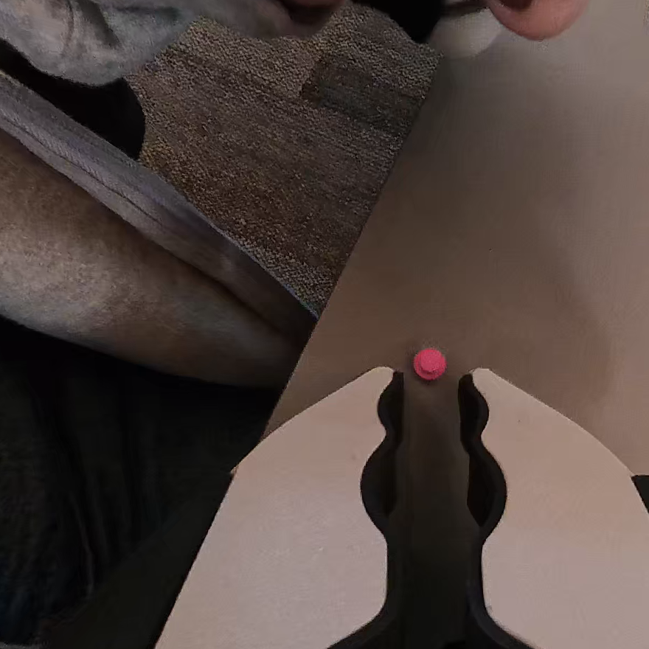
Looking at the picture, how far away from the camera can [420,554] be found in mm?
133

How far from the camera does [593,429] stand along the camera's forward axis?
137mm

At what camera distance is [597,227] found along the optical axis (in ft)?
0.506

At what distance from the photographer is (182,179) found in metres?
0.988

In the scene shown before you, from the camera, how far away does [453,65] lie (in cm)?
17.5

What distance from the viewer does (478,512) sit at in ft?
0.328

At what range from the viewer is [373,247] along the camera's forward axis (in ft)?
0.524
